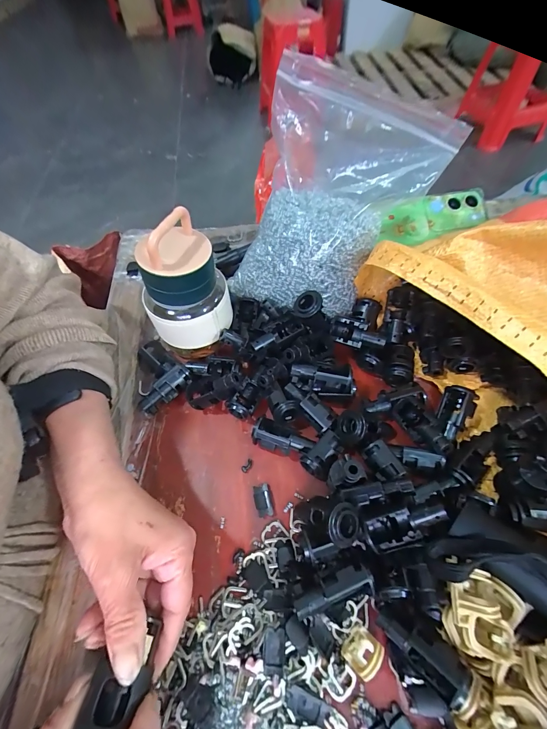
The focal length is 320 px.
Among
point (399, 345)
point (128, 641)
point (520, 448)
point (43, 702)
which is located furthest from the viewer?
point (399, 345)

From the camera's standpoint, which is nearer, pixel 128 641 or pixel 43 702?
pixel 128 641

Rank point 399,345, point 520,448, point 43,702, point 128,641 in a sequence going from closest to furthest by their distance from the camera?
1. point 128,641
2. point 43,702
3. point 520,448
4. point 399,345

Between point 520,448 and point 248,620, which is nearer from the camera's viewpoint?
point 248,620

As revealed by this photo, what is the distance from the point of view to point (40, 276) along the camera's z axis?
0.798 feet

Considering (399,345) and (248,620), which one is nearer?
(248,620)

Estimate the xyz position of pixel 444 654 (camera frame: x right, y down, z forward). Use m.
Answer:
(0.100, 0.169, 0.185)

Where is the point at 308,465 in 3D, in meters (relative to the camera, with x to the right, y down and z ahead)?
(0.028, 0.081, 0.254)

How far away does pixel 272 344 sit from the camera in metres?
0.292

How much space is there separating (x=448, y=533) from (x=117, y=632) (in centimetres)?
20.3

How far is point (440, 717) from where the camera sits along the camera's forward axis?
0.191 m

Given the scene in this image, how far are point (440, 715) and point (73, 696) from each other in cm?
20.9

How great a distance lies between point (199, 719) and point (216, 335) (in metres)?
0.265

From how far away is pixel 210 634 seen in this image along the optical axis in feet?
0.701

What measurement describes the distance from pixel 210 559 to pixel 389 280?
0.993 ft

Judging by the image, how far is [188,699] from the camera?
19.4 centimetres

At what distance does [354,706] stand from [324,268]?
1.021ft

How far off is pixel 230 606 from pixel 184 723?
6.1cm

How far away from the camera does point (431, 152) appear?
0.915 feet

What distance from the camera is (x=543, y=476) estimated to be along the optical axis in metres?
0.219

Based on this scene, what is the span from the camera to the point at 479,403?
11.32 inches

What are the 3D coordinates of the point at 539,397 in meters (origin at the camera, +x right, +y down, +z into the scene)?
(0.209, 0.026, 0.250)

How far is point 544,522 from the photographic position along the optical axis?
207mm
